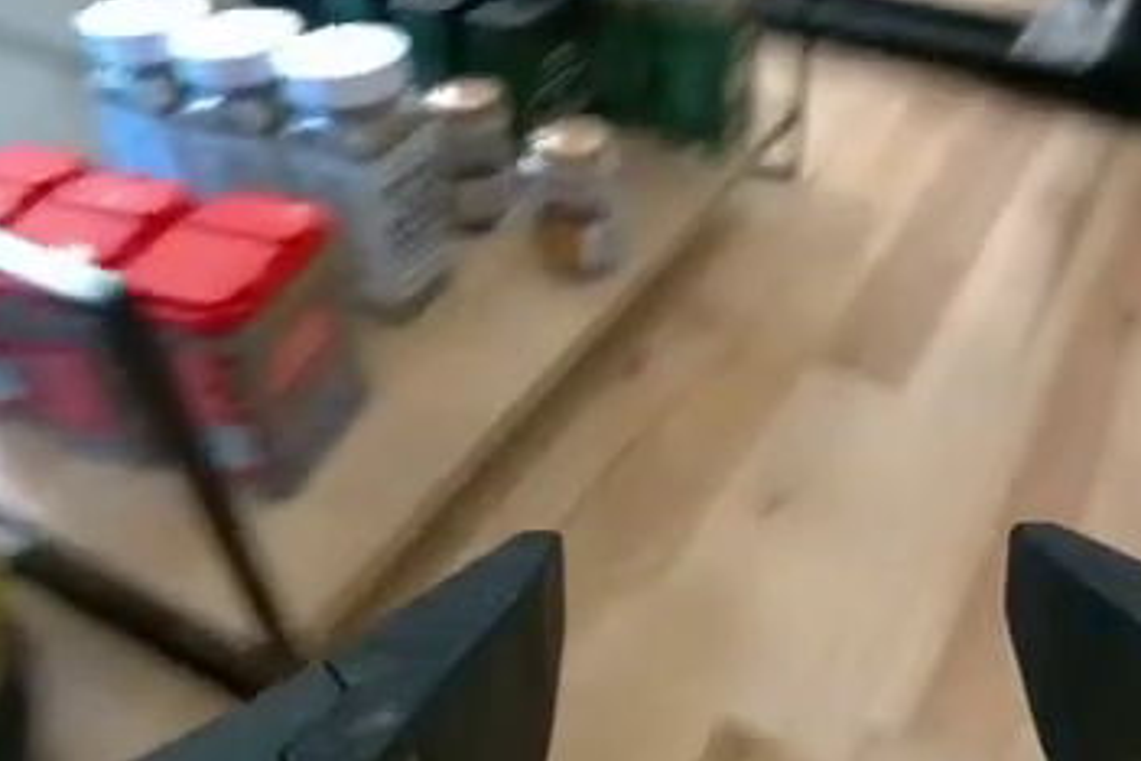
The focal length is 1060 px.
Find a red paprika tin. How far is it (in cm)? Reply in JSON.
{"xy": [229, 278], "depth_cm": 31.7}
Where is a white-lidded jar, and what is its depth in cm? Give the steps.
Pixel: (359, 131)
Edge pixels: (340, 28), (387, 317)
Size in pixels = sqrt((387 - 340)^2 + (317 - 28)^2) = 293 px
Physical size: about 11.2 cm
Depth = focal length * physical size / size in pixels = 1060 * 11.2 / 293 = 40.5 cm
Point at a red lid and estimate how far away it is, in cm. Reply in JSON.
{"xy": [121, 193], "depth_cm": 35.2}
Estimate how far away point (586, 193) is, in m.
0.428
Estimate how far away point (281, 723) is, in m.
0.066
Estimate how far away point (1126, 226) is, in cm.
57.0
